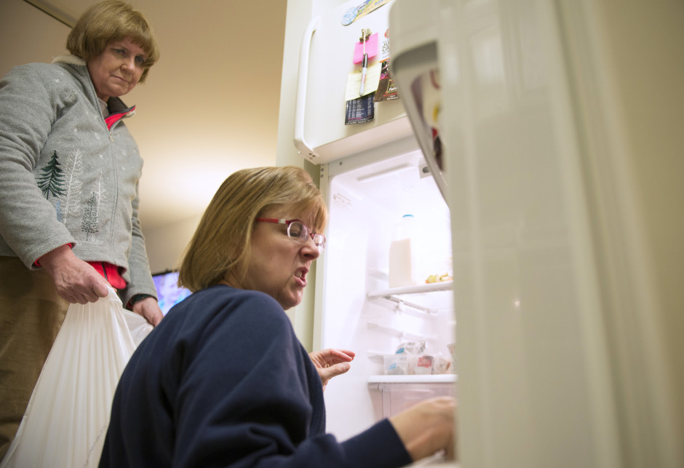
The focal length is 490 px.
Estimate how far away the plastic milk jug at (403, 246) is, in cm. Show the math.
Edge pixels: (403, 214), (403, 286)
Real size ~ 24.5 cm
Apparent size = 286 - 214 = 72 px
Depth = focal length * real size / apparent size = 490 * 24.5 / 72 = 166.7 cm
